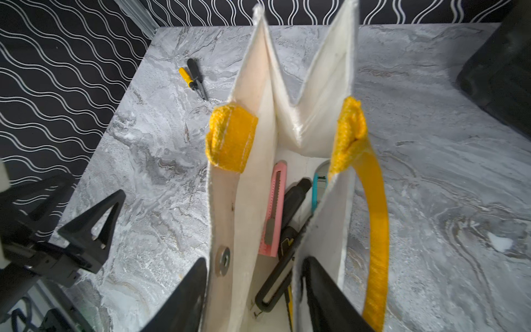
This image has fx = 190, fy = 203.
**How far should you strafe to line up with the pink cutter near <274, 207>? Answer in millimeters.**
23 right

**please estimate depth for the pink cutter near <274, 207>
Answer in millimeters. Just the number.**
274

